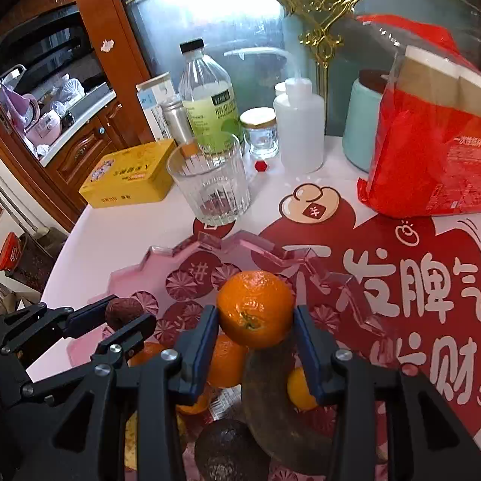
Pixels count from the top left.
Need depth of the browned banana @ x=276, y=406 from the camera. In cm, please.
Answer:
Approximately 12.7 cm.
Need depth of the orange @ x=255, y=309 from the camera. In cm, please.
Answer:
Approximately 10.9 cm.
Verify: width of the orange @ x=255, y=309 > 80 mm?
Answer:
no
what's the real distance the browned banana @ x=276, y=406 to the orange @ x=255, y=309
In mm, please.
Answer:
My estimate is 78 mm.
